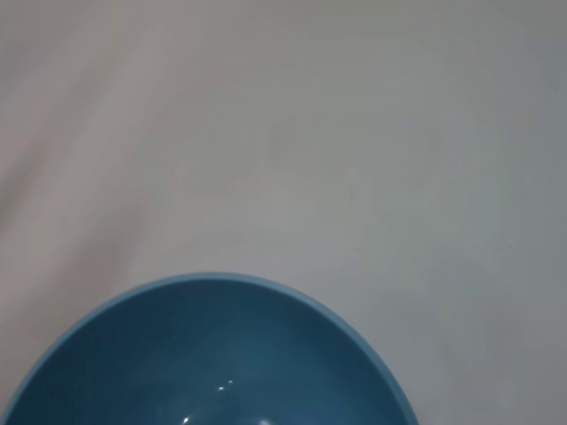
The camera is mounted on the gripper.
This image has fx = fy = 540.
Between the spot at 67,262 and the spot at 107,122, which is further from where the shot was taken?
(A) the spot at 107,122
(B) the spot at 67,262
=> (A) the spot at 107,122
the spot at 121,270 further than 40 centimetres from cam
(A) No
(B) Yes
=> (A) No
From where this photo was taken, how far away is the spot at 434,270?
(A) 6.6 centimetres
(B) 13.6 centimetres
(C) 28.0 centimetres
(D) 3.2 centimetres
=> (C) 28.0 centimetres
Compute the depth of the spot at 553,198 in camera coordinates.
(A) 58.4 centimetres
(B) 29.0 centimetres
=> (B) 29.0 centimetres
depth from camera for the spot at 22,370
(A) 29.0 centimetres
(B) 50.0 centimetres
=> (A) 29.0 centimetres
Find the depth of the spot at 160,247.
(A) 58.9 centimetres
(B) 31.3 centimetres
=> (B) 31.3 centimetres
